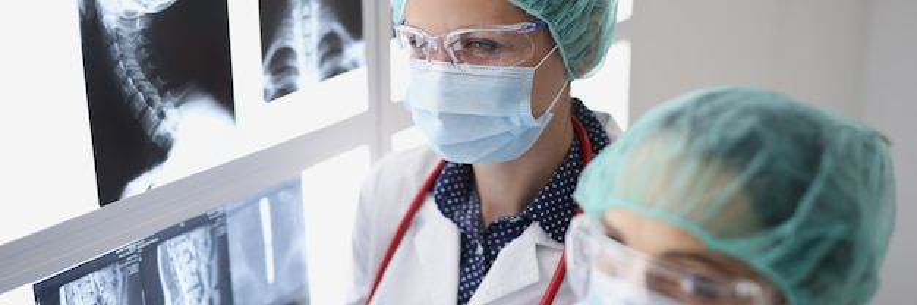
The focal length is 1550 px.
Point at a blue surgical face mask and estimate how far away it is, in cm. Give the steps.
Location: (475, 110)
Endpoints: (405, 97), (547, 122)
Size in the image = √((547 − 405)² + (122 − 97)²) = 144 px
Physical size ≈ 14.0 cm
Distance = focal length × physical size / size in the image = 1550 × 14.0 / 144 = 150.7 cm
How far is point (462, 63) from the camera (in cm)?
148.8
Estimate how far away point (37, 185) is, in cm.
142.5
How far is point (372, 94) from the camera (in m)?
1.81
